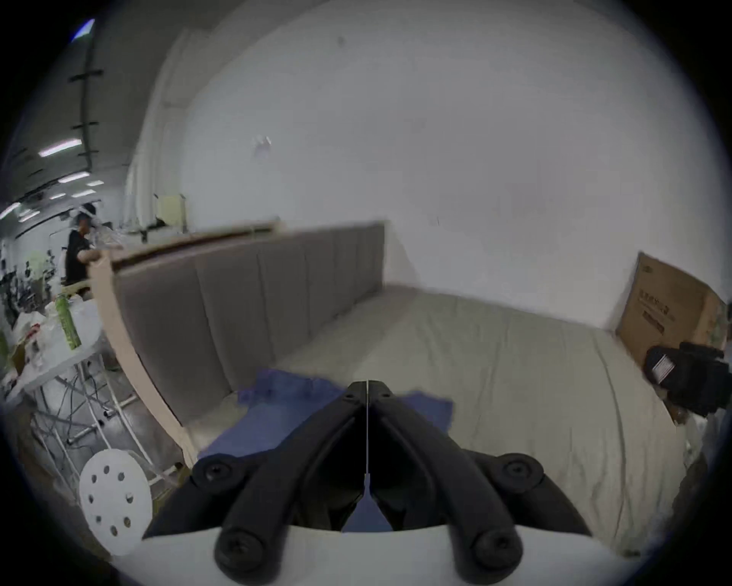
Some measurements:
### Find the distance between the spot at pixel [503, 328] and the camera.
78.8 cm

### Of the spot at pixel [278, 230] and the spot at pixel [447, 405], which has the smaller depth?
The spot at pixel [447, 405]

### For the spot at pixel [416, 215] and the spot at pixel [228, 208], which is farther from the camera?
The spot at pixel [228, 208]

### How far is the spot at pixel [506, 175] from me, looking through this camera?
80.5 cm

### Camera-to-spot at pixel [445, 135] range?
86.8 cm

